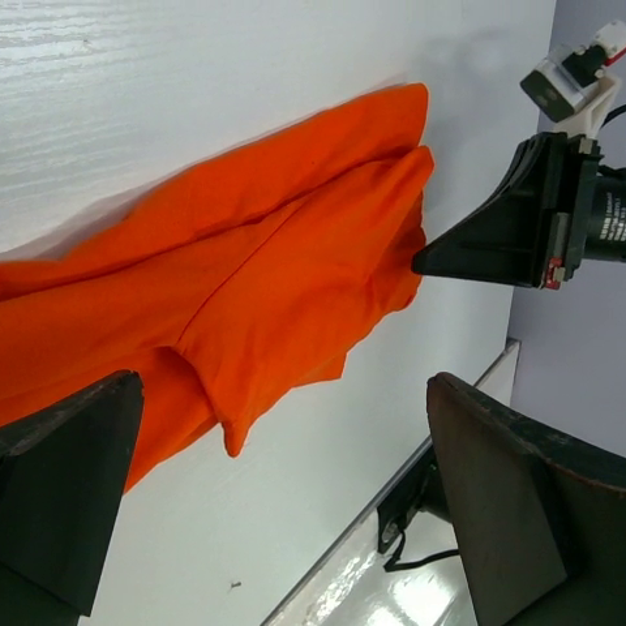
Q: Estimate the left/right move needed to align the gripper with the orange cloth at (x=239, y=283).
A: The left/right displacement of the orange cloth at (x=239, y=283) relative to the tool tip is 2.6 cm left.
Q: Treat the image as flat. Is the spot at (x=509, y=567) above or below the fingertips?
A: The spot at (x=509, y=567) appears below the fingertips in the image.
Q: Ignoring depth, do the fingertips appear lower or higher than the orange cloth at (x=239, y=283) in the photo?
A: The fingertips are lower in the photo.
